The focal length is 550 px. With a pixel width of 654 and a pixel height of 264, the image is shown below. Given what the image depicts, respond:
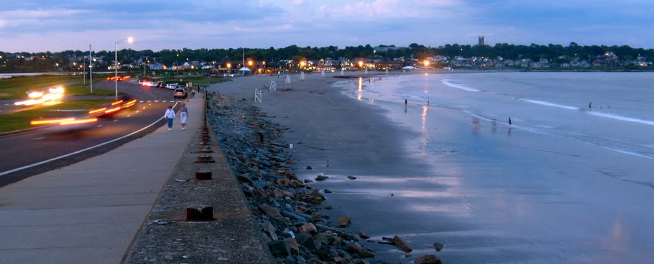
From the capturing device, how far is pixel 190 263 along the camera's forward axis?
5.04 meters

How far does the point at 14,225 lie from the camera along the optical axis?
8.48 m

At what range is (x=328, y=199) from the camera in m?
15.2

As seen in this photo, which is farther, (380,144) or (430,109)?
(430,109)

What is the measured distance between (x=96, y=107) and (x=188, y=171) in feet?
125

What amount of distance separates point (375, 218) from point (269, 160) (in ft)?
26.7

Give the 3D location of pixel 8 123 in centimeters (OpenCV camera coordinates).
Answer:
(-1756, -46, 3027)

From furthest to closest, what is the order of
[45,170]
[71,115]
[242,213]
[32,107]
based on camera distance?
[32,107], [71,115], [45,170], [242,213]

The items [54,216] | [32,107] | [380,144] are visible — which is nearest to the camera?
[54,216]

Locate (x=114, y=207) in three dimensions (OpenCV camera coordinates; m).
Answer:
(-3.77, 1.33, 9.71)

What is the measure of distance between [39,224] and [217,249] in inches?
181

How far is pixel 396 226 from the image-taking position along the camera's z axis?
12.9m

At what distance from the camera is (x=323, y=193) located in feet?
52.3

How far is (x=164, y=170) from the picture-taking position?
13.8 metres

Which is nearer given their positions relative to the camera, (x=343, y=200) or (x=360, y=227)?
(x=360, y=227)

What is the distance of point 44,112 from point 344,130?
71.6 ft

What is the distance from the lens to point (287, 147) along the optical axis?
2534 centimetres

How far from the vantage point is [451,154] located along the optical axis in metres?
24.2

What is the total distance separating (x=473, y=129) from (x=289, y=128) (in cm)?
1129

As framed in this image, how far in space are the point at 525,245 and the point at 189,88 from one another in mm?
55647

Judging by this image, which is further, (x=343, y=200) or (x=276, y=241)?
(x=343, y=200)

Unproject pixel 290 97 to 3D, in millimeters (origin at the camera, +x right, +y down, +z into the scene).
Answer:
(-4349, -4084, 65000)

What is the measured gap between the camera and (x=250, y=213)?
682cm
